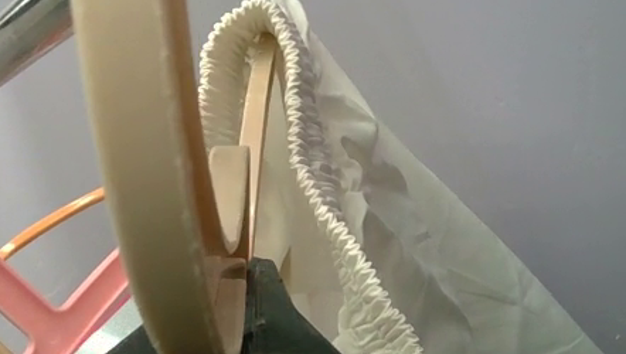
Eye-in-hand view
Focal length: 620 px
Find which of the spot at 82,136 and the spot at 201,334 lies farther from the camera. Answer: The spot at 82,136.
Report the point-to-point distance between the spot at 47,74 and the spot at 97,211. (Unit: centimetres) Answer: About 17.7cm.
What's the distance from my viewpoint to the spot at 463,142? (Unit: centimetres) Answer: About 52.0cm.
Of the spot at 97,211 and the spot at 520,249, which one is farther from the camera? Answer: The spot at 97,211.
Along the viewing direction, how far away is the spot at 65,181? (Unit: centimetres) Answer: About 73.6cm.
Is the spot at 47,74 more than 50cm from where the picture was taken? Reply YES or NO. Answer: YES.
